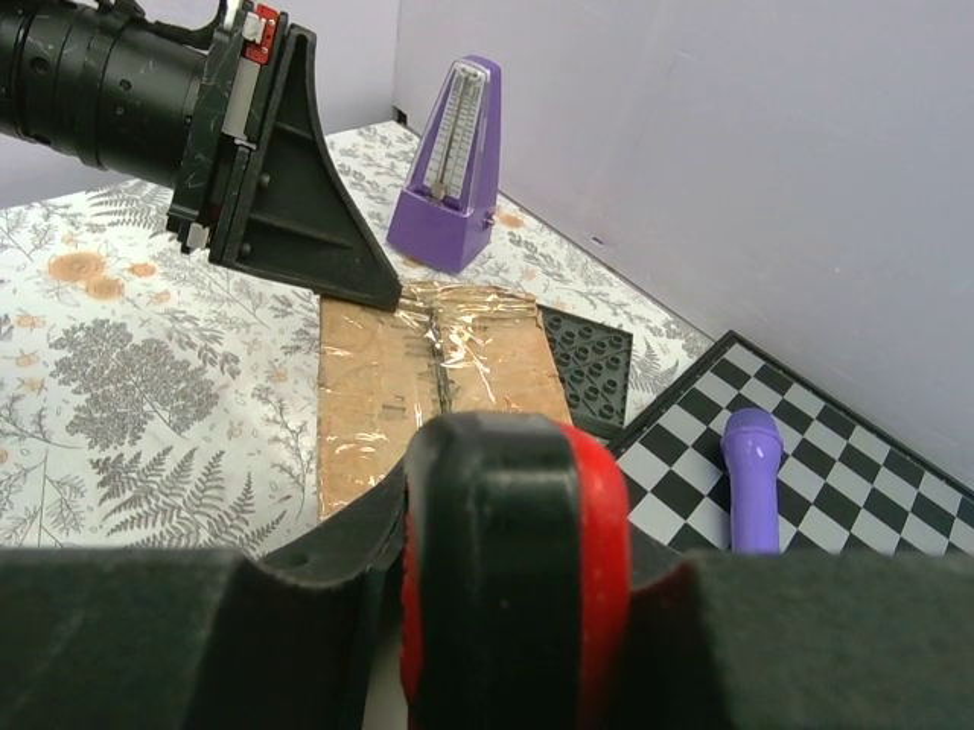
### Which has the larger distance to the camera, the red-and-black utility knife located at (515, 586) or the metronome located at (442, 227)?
The more distant is the metronome.

